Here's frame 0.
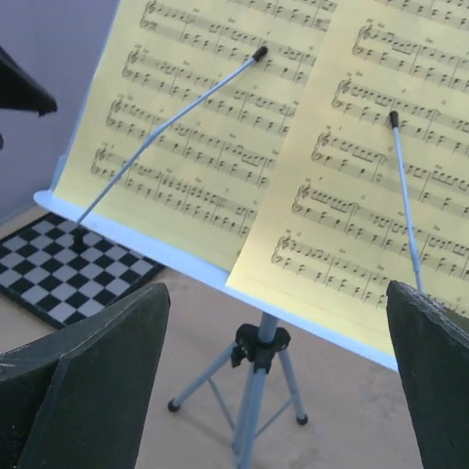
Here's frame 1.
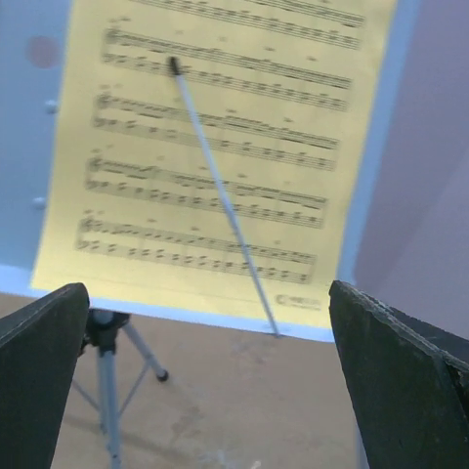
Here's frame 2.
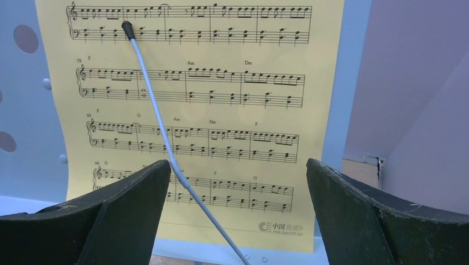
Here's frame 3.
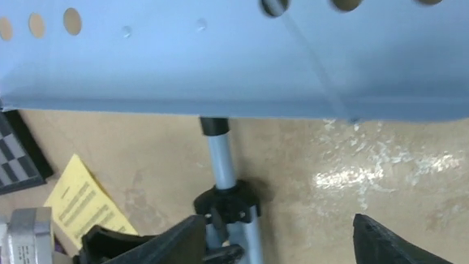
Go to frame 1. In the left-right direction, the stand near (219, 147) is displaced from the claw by 0.8 cm right.
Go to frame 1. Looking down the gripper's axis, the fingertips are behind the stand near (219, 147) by 15.7 cm.
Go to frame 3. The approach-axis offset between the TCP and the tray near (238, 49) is 15.1 cm.
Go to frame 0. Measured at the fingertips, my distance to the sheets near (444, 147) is 21.4 cm.
